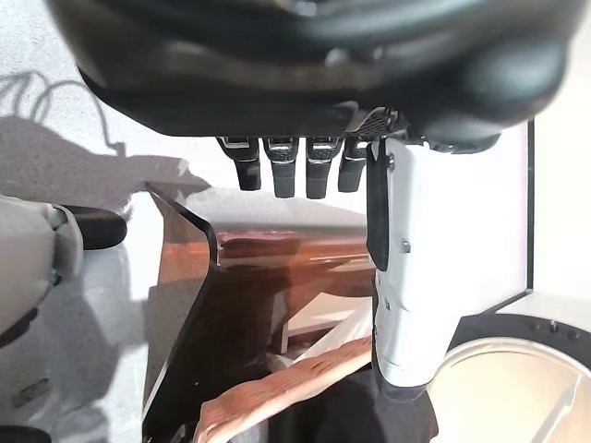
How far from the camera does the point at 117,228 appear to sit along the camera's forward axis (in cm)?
45.1

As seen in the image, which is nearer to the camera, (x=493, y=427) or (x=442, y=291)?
(x=442, y=291)

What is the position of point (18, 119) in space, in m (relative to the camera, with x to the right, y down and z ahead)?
(-0.380, -0.133, 0.396)

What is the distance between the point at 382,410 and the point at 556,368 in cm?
34.3

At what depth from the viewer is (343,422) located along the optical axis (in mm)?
205

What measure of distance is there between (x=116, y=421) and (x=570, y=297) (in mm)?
1670

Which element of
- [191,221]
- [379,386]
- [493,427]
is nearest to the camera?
[379,386]

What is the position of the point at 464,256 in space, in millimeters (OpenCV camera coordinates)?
(32, 8, 59)

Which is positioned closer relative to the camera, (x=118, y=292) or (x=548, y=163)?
(x=118, y=292)

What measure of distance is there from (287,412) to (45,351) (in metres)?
0.427

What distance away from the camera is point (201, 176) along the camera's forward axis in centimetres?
52.6

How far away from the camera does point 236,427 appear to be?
6.66 inches

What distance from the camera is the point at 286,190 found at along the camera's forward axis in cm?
17.8

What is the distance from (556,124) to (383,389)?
1.711m

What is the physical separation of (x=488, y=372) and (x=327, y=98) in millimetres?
505

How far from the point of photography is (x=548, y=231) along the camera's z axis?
1.334 m

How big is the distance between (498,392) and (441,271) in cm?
47.5

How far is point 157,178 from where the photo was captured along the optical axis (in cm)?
48.9

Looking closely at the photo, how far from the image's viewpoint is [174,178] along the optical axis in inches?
19.81

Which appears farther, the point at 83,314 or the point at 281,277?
the point at 83,314

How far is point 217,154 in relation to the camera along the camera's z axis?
538 millimetres

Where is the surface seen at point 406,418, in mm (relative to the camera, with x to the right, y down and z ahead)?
(88, 169, 250)

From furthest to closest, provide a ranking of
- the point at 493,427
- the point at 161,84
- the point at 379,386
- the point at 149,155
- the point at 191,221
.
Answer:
1. the point at 149,155
2. the point at 493,427
3. the point at 191,221
4. the point at 379,386
5. the point at 161,84
